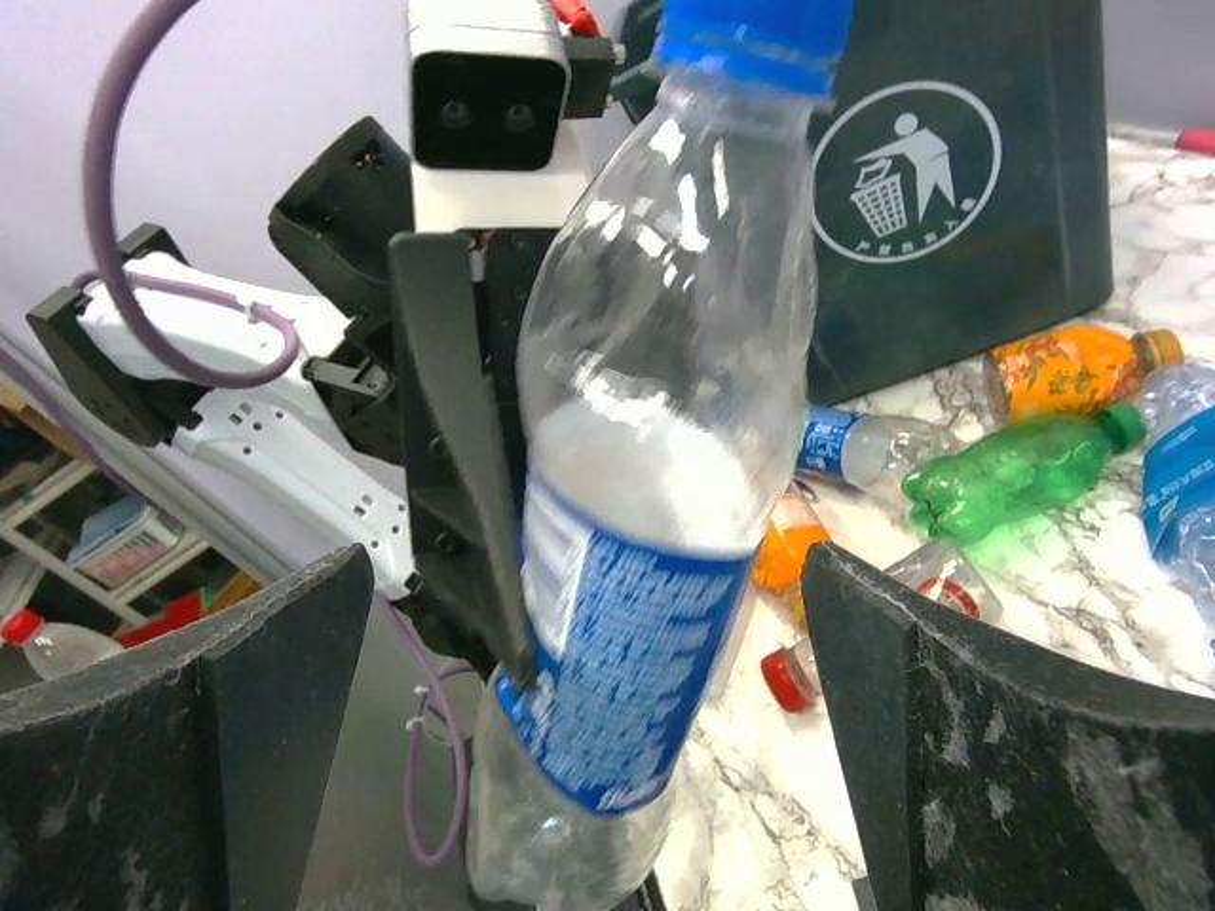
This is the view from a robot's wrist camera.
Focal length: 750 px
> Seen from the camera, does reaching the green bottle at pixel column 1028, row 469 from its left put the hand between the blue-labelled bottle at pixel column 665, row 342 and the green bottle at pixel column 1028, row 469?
yes
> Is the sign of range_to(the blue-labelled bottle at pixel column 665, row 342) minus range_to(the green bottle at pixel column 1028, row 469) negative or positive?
negative
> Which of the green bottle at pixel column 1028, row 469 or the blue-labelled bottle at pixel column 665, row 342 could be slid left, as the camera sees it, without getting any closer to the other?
the blue-labelled bottle
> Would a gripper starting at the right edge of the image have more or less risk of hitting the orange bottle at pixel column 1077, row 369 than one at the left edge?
more
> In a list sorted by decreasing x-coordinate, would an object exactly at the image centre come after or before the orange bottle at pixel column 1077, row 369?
after
